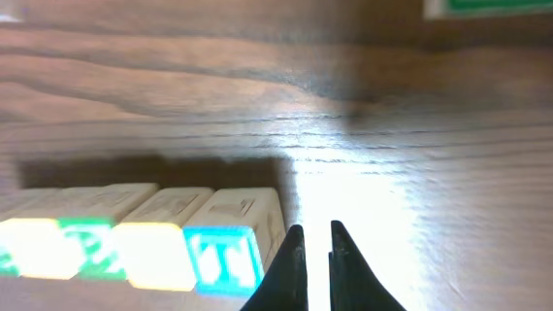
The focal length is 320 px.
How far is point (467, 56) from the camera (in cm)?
10.6
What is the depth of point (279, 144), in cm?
13.1
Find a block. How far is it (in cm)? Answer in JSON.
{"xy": [149, 239], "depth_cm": 11.9}
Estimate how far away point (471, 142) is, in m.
0.114
